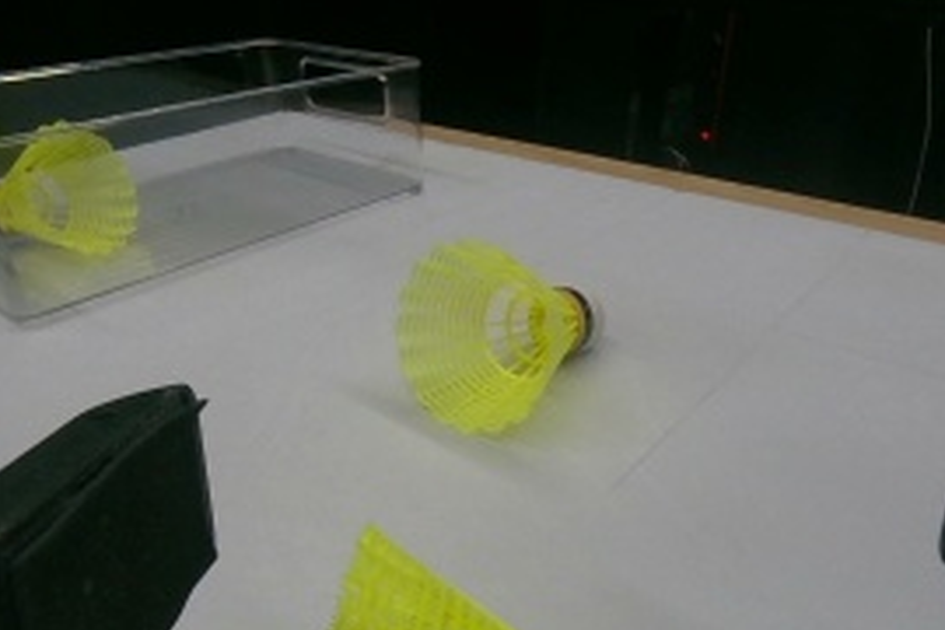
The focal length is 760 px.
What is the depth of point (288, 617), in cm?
19.5
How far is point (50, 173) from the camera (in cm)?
30.7
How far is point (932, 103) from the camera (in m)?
1.486
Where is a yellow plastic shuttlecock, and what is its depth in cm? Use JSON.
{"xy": [491, 327], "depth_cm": 29.8}
